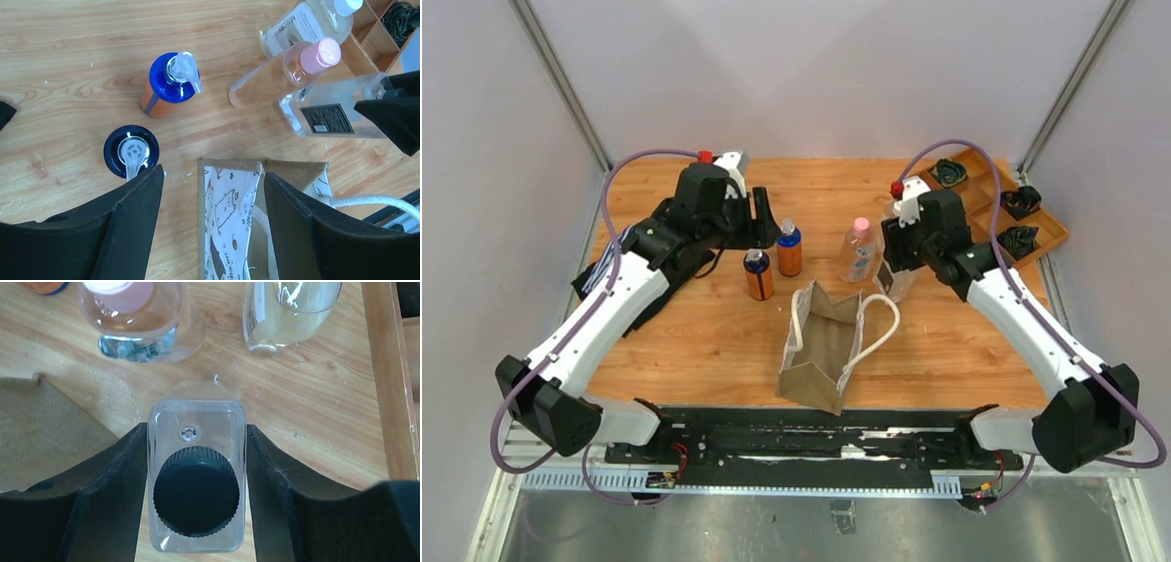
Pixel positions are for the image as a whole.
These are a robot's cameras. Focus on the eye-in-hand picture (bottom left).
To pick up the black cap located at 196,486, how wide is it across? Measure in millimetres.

33 millimetres

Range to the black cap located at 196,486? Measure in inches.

4.5 inches

